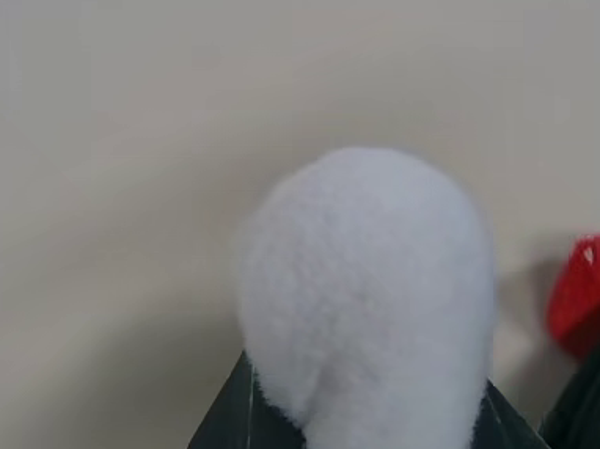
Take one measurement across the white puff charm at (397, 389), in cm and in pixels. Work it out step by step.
Physical size ≈ 2.4 cm
Edge pixels: (263, 389), (482, 389)
Size in pixels = 482 - 263 = 219 px
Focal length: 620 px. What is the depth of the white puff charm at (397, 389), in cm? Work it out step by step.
Depth = focal length * physical size / size in pixels = 620 * 2.4 / 219 = 6.8 cm
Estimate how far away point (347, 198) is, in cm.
6.7
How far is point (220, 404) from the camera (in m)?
0.070
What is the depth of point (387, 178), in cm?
6.9
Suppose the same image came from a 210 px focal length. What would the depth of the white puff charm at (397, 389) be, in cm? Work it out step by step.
Depth = focal length * physical size / size in pixels = 210 * 2.4 / 219 = 2.3 cm
